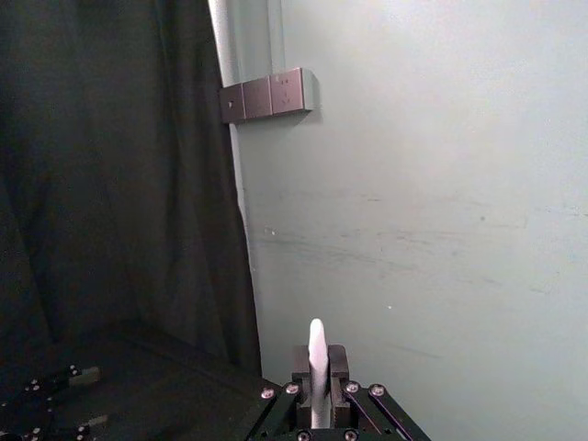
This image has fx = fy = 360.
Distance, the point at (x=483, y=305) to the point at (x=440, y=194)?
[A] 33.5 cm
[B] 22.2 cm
[B] 22.2 cm

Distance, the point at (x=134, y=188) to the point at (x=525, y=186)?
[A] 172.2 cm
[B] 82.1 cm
[B] 82.1 cm

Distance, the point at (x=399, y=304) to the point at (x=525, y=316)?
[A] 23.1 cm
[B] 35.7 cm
[A] 23.1 cm

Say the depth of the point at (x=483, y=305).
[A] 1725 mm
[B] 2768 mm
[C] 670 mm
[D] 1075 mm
[C] 670 mm

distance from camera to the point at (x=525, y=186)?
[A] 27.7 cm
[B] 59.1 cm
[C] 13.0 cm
[B] 59.1 cm

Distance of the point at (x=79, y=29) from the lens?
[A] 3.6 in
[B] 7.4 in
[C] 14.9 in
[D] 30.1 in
[D] 30.1 in

